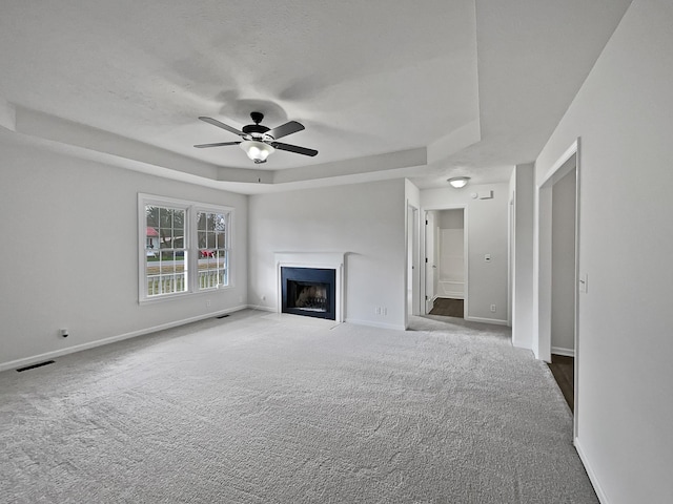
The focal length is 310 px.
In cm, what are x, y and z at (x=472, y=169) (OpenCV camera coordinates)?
(197, -120, 445)

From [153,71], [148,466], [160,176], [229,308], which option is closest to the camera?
[148,466]

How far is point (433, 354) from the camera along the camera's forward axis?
12.8 feet

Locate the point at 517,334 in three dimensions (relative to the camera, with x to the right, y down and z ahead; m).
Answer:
(2.47, 1.13, 4.19)

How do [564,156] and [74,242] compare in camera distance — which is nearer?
[564,156]

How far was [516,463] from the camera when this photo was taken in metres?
1.95

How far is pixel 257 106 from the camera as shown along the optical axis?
9.79ft

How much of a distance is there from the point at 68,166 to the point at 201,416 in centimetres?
361

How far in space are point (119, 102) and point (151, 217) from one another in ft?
7.83

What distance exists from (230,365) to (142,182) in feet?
10.4

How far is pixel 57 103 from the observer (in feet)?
9.53

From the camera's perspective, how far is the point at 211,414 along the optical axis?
8.30 ft

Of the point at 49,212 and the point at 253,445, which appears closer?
the point at 253,445

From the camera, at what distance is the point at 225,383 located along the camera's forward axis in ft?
10.1

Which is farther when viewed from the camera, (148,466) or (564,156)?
(564,156)

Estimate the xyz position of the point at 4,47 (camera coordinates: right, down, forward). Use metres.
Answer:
(-2.26, -1.39, 2.09)

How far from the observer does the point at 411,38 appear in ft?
6.50

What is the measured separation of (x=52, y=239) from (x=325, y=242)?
3.83m

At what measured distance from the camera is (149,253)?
15.9ft

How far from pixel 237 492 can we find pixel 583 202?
2806 millimetres

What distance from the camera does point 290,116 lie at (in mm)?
3230

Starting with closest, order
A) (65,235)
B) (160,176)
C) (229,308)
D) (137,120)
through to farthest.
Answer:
(137,120) < (65,235) < (160,176) < (229,308)

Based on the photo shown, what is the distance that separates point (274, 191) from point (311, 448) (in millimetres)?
4997
